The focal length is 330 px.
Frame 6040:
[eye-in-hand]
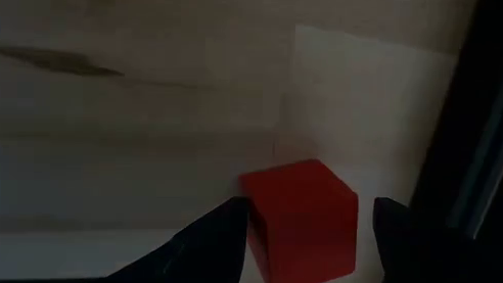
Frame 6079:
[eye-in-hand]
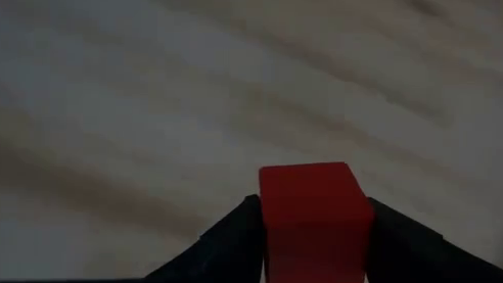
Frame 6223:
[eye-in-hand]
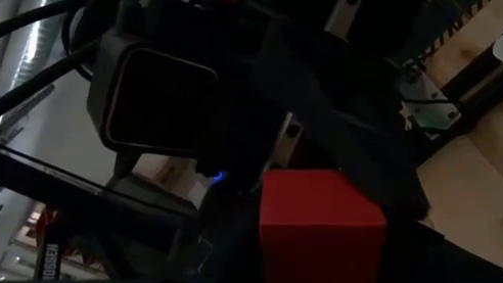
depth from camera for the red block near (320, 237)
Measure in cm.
8.0 cm.
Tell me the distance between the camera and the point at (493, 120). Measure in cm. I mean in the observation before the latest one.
18.1 cm.
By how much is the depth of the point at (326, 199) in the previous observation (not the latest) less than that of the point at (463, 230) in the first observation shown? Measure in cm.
3.9 cm.
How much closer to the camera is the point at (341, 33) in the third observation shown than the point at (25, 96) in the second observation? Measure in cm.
7.7 cm.
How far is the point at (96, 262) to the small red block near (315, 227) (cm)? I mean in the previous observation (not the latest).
20.1 cm.
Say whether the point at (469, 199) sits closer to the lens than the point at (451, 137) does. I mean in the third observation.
Yes.
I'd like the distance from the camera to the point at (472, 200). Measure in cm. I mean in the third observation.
34.7 cm.
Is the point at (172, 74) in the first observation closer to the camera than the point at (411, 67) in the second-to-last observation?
Yes.
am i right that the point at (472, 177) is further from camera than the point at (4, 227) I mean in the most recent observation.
No.
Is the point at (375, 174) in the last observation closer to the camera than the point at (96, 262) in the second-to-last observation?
Yes.
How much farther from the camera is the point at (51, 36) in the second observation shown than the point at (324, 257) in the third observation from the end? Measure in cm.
10.1 cm.
